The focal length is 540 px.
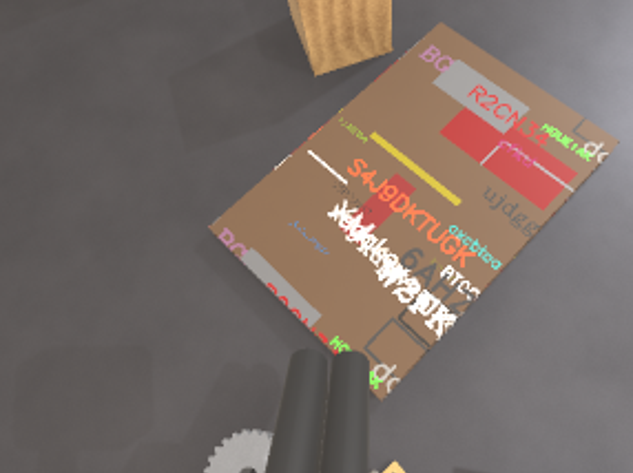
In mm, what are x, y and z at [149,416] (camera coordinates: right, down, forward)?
(-77, 84, 262)

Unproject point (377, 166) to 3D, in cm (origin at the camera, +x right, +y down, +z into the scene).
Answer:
(3.3, -3.7, 28.4)

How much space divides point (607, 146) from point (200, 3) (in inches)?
10.44

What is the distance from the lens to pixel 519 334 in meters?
0.250

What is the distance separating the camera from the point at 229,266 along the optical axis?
11.25 inches

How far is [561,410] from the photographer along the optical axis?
9.26 inches

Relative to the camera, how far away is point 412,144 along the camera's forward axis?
28.6 centimetres

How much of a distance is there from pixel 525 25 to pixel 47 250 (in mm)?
302

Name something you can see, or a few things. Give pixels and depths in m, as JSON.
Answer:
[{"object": "book", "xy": [412, 202], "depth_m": 0.274}]

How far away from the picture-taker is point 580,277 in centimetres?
25.6

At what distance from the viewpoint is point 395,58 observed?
321 mm

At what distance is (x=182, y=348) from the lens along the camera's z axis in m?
0.273

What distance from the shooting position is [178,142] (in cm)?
32.0
